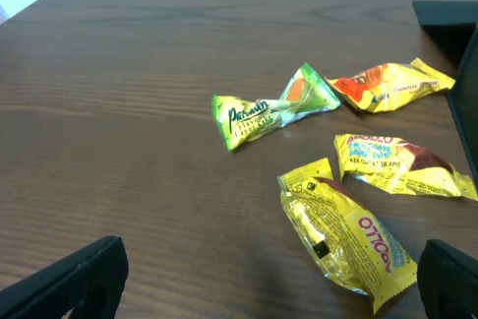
I want a half-size crop that excludes the Apollo packet seen at <388, 86>. Which half do I discard, left or right?
Answer:
right
If crop_x is updated from the yellow packet seen at <364, 261>'s center x to the green packet seen at <246, 118>'s center x, does the crop move toward the right or left?
Answer:
left
If a reach ended at the green packet seen at <246, 118> instead of the yellow packet seen at <364, 261>, which way must the arm go to fix it, left or right?
Answer:
right
If the yellow packet seen at <364, 261> and the Apollo packet seen at <388, 86> swapped places, would the yellow packet seen at <364, 261> look bigger to the camera afterward?
Answer:
no
Scanning this image left to right, as in English, would you reach the Apollo packet seen at <388, 86> before or after the centre?
Answer:
after
